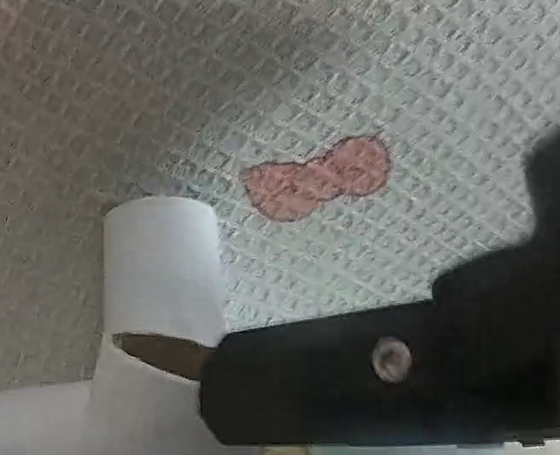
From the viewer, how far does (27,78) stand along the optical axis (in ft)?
0.48

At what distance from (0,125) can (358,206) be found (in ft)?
0.43

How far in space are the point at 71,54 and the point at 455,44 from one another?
4.99 inches

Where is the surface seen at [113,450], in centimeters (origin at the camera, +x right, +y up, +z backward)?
(-3.2, -4.3, -9.2)

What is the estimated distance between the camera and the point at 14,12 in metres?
0.14

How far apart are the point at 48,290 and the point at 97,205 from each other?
0.03 meters

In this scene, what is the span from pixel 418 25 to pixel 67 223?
0.453ft

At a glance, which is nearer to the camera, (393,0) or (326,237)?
(393,0)

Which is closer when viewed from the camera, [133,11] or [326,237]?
[133,11]

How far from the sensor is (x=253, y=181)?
0.609ft

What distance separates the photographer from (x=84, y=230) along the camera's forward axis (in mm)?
172

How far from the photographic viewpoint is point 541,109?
19.1cm

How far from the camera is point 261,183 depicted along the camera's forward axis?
0.613 feet

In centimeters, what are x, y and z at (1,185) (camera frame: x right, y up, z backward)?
(-9.0, 1.7, -15.7)

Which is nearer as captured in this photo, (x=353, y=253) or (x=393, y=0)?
(x=393, y=0)

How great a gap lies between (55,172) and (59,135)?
1.3cm

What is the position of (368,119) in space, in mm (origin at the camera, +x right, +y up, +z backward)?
(32, 38, -182)

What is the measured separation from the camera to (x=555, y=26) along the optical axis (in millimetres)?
172

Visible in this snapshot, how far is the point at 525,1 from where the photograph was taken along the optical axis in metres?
0.17

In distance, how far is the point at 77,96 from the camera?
15.5cm

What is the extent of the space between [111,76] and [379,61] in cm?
8.7
